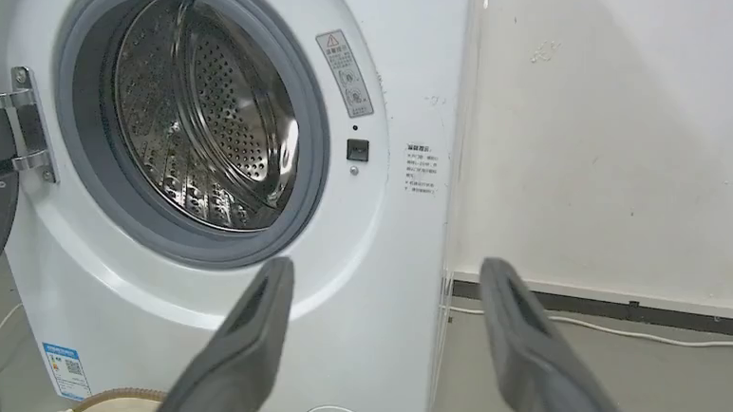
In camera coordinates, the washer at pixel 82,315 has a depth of 66 centimetres.
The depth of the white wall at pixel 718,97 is 84 centimetres.
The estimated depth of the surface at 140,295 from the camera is 63 centimetres.
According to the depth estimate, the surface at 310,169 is 50 centimetres from the camera.
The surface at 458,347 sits 94 centimetres from the camera.
